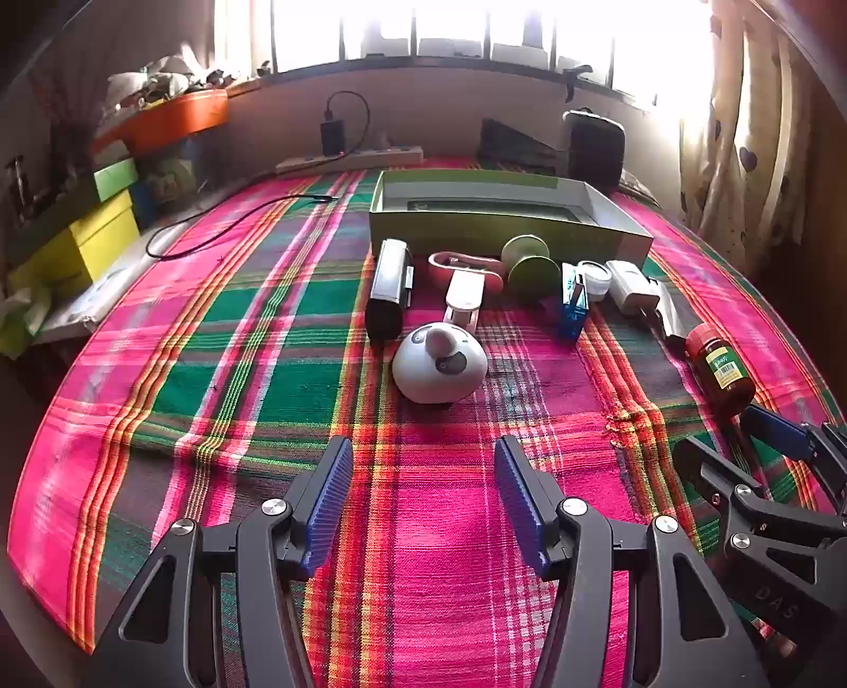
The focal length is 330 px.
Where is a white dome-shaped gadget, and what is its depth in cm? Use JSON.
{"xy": [439, 364], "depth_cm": 13.5}
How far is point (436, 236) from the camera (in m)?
0.22
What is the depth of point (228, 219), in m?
0.33
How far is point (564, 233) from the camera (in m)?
0.22
